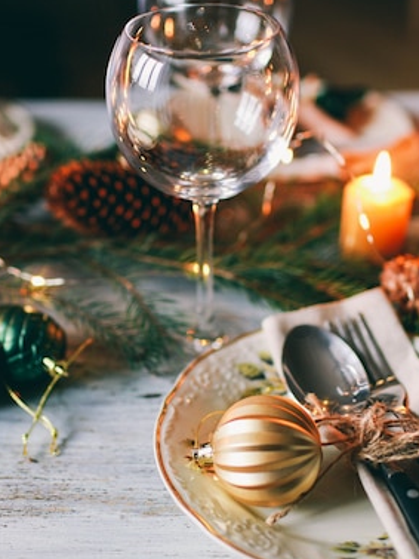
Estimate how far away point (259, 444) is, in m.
0.475
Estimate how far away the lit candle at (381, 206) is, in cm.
73.2
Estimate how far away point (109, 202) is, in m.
0.765
